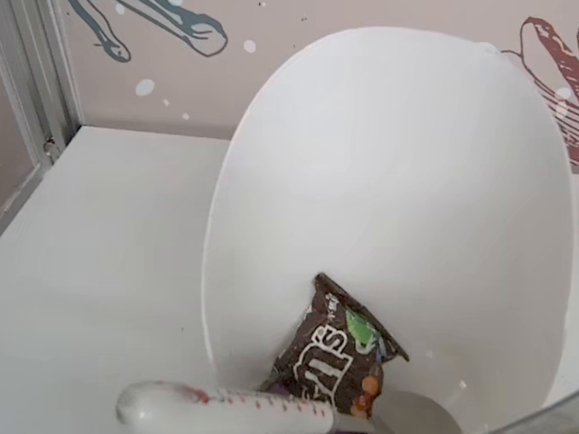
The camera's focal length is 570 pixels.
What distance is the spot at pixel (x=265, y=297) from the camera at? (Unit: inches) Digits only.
9.8
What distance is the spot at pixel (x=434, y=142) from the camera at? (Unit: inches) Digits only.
8.5
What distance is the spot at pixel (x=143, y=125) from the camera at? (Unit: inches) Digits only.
20.4
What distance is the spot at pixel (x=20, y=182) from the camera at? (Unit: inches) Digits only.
19.3
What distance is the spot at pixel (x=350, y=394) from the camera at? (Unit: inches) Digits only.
10.2
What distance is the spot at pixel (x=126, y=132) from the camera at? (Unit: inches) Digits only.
18.6
